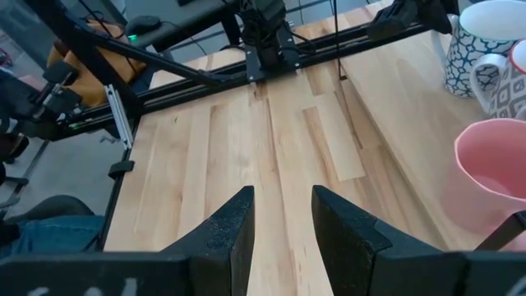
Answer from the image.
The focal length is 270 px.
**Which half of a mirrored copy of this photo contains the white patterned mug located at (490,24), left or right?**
Left.

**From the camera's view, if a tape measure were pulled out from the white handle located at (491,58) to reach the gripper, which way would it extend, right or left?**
Left.

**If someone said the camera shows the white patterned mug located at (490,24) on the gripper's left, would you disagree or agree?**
Disagree.

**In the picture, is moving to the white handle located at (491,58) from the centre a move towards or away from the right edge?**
Towards.

